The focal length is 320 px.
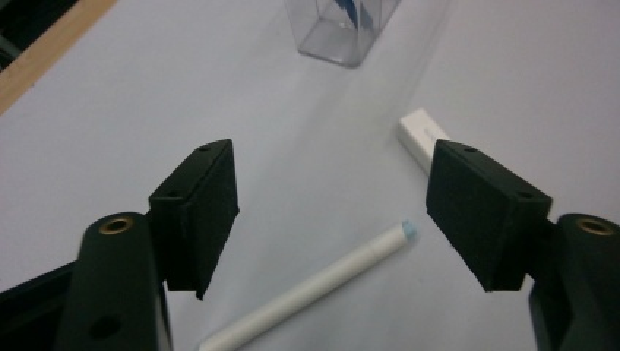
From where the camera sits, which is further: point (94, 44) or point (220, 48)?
point (94, 44)

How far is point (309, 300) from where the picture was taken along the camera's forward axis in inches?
7.20

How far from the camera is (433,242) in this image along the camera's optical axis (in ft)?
0.624

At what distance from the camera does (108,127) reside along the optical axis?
278 millimetres

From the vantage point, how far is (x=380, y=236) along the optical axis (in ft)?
0.614

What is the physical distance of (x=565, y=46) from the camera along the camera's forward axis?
0.769ft

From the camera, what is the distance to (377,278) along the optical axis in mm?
187

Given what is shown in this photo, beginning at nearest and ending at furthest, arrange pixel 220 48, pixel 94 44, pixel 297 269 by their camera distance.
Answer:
pixel 297 269
pixel 220 48
pixel 94 44

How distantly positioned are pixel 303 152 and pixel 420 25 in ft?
0.499

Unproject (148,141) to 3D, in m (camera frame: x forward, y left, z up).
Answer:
(0.264, 0.135, 0.029)

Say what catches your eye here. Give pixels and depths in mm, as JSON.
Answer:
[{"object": "white pen", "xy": [315, 288], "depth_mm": 183}]

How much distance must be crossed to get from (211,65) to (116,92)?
9.5 centimetres

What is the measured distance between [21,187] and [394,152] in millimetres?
307

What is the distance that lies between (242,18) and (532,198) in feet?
1.024

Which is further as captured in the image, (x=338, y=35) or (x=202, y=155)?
(x=338, y=35)

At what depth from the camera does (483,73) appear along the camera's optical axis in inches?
9.31

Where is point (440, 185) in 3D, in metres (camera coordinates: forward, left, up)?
(0.101, -0.042, -0.003)

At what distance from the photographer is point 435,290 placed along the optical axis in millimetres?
178
